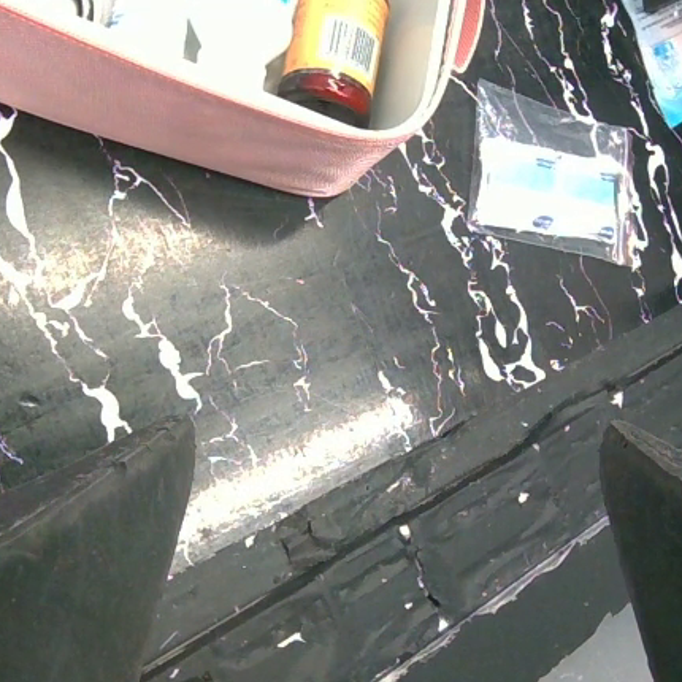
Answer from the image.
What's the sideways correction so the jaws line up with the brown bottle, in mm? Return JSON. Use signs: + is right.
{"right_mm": -28}
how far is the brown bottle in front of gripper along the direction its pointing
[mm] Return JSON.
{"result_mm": 218}
